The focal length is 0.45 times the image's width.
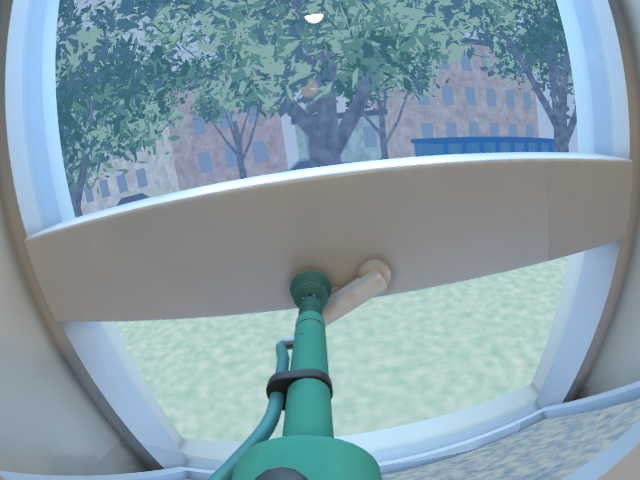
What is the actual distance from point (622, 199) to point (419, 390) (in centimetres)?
228.4

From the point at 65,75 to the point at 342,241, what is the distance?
6477 mm

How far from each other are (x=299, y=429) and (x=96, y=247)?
253 mm

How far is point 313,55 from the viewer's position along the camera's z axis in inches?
157.50

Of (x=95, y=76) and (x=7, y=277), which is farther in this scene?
(x=95, y=76)

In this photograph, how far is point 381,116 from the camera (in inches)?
427.02

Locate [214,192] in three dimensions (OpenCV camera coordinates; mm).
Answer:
(-81, -36, 211)

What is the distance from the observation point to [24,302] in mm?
228

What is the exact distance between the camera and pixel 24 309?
0.23 m

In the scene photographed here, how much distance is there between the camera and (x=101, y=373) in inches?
12.07

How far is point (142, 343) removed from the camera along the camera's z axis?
10.044 feet

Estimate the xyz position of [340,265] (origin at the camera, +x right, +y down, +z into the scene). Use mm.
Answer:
(16, 20, 233)

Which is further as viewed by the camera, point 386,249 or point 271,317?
point 271,317

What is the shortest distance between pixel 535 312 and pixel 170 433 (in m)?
3.51

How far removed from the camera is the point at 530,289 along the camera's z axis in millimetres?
3031

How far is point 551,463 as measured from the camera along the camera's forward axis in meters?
0.17

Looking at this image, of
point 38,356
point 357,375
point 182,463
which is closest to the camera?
point 38,356

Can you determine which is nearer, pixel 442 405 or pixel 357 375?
pixel 442 405

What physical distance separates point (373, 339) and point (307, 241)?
283.2 centimetres

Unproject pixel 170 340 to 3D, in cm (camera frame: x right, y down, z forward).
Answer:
(-184.3, 123.9, 311.7)

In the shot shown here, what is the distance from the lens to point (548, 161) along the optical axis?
0.688 ft

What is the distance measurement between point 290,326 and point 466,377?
1.97 metres

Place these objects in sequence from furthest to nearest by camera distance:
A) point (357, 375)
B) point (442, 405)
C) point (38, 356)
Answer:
point (357, 375) → point (442, 405) → point (38, 356)
